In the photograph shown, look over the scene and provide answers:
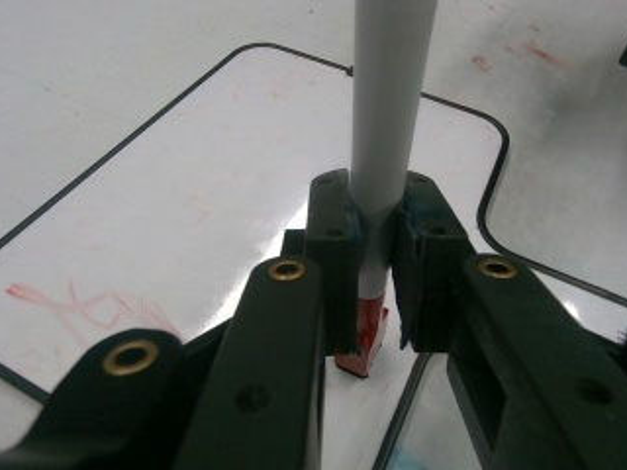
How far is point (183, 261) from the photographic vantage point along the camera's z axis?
0.163 meters

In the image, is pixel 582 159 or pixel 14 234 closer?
pixel 14 234

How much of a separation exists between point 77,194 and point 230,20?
0.523ft

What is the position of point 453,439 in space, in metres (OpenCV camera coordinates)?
(0.043, 0.063, 0.128)

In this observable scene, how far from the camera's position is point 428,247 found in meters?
0.079

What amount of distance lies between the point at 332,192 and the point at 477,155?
0.125 meters

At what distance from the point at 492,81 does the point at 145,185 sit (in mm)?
197

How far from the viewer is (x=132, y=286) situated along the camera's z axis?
0.513 feet

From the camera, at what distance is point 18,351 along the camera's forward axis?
14.3 centimetres

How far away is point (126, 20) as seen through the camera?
27.4 centimetres

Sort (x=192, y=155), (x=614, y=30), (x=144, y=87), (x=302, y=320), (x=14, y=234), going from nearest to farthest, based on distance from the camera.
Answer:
(x=302, y=320) → (x=14, y=234) → (x=192, y=155) → (x=144, y=87) → (x=614, y=30)

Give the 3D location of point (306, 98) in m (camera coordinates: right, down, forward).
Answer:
(-0.003, -0.071, 0.222)

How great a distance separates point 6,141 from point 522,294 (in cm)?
23.1

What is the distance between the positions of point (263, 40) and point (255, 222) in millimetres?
146

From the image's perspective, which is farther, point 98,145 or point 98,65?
point 98,65

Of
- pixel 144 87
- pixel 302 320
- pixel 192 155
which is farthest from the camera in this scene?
pixel 144 87

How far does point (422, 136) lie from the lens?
206 mm

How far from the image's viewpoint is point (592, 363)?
51 mm

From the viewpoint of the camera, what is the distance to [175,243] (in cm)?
16.8

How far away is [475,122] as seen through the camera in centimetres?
21.2

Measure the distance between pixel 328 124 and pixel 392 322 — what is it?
4.24 inches

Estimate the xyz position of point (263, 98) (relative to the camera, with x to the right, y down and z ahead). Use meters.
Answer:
(-0.025, -0.070, 0.221)
